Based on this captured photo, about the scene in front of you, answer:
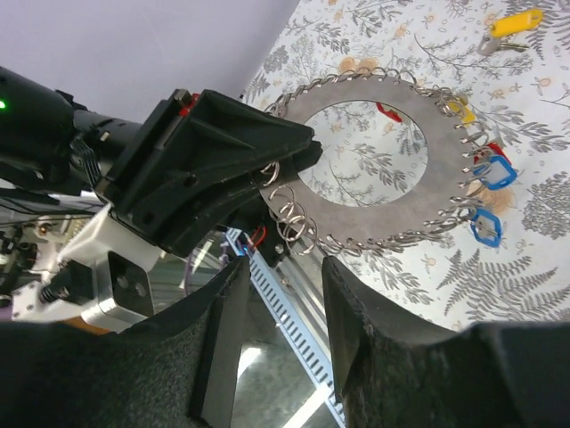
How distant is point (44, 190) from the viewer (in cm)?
28.1

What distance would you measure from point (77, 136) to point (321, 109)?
17.3cm

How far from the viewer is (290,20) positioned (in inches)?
25.64

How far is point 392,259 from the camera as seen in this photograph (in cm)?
42.4

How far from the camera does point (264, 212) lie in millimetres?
568

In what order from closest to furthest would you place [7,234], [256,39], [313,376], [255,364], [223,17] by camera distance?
[313,376] → [255,364] → [223,17] → [256,39] → [7,234]

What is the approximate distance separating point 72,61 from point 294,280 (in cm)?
52.4

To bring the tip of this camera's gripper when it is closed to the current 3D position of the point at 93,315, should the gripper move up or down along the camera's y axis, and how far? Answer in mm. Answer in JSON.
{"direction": "down", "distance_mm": 38}

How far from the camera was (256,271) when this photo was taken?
577 mm

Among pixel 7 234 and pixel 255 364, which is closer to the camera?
pixel 255 364

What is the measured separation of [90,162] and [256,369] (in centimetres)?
41.3

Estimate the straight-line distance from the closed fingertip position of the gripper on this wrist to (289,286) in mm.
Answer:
385

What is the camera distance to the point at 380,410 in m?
0.065

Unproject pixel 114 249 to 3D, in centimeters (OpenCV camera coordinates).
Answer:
(-11.2, 2.0, 22.4)

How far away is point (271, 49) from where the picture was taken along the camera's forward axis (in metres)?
0.706

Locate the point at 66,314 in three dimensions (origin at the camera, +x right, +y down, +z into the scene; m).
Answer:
(-0.126, 0.054, 0.195)

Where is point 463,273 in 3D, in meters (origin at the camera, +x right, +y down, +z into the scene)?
(0.186, 0.058, 0.367)

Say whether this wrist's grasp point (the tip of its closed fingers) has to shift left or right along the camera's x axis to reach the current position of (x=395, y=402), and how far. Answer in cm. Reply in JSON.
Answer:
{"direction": "right", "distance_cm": 1.9}

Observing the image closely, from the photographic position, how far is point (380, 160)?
46.1 cm

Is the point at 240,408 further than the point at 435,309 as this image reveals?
Yes

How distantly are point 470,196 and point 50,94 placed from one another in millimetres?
276

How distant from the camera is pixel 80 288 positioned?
19.6cm

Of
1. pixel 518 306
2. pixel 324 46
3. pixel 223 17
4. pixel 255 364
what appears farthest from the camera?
pixel 223 17

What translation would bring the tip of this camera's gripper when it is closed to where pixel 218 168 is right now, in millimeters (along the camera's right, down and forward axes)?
(-41, -48, 59)

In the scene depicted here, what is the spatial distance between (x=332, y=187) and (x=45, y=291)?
38.2 centimetres

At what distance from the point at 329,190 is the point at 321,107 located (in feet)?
0.885

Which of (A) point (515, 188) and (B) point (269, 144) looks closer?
(B) point (269, 144)
